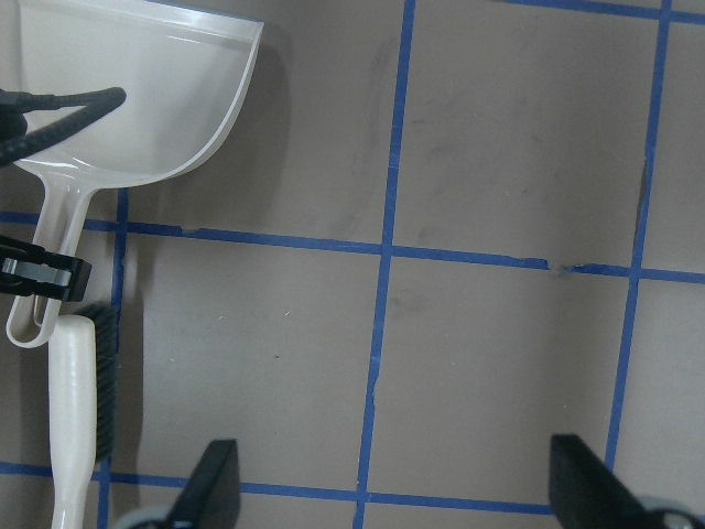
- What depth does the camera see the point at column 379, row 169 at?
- 0.470m
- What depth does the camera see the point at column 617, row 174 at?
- 0.476m
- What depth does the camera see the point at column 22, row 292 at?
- 0.352m
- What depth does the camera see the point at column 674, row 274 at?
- 0.484m
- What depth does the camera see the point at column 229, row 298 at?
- 0.475m
